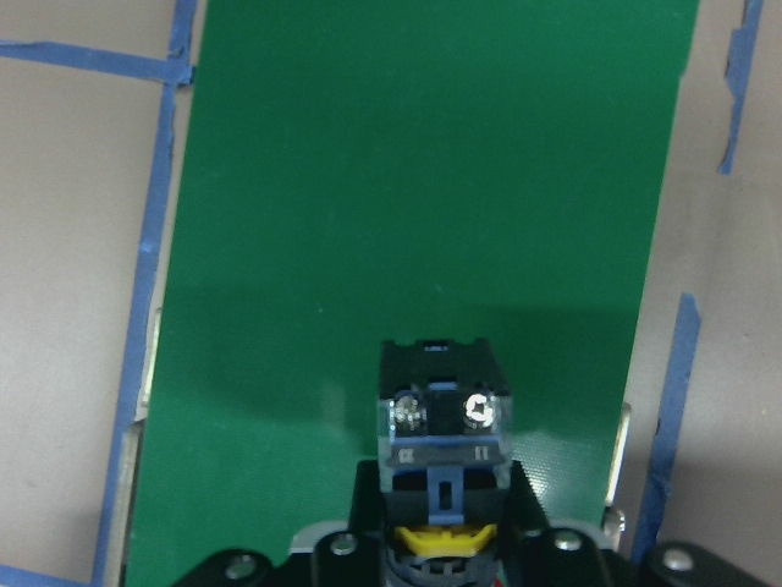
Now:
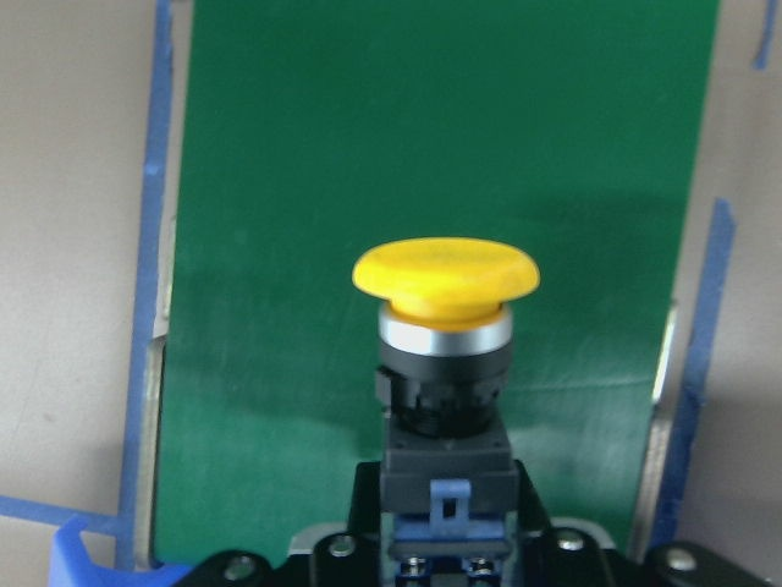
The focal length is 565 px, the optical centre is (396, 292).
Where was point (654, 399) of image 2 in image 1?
[607, 500]
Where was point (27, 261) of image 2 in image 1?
[21, 329]
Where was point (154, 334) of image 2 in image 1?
[139, 404]
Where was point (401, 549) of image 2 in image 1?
moved
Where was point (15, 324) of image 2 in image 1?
[5, 390]
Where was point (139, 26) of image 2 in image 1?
[143, 114]
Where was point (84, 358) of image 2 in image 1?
[70, 426]
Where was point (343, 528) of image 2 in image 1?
on the gripper
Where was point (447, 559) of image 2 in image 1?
moved
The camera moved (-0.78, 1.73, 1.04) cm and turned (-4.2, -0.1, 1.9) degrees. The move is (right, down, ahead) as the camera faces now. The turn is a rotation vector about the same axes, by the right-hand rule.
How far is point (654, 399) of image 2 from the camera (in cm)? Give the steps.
Same point in image 1: (607, 500)
Lens distortion: small
With the camera's turn undone = (607, 500) rotated by (4.2, 0.1, -1.9) degrees = (609, 447)
Shift in y = 447 - 399 = 48 px
Pixels from centre = 447 - 292 = 155 px
Depth = (focal length * move down - pixels from centre * move ahead) / shift = (565 * 1.73 - 155 * 1.04) / 48 = (977.45 - 161.2) / 48 = 816.25 / 48 = 17.0 cm
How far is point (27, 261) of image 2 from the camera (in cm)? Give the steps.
Same point in image 1: (21, 329)
Lens distortion: small
With the camera's turn undone = (21, 329) rotated by (4.2, 0.1, -1.9) degrees = (24, 300)
Shift in y = 300 - 261 = 39 px
Pixels from centre = 300 - 292 = 8 px
Depth = (focal length * move down - pixels from centre * move ahead) / shift = (565 * 1.73 - 8 * 1.04) / 39 = (977.45 - 8.32) / 39 = 969.13 / 39 = 24.8 cm
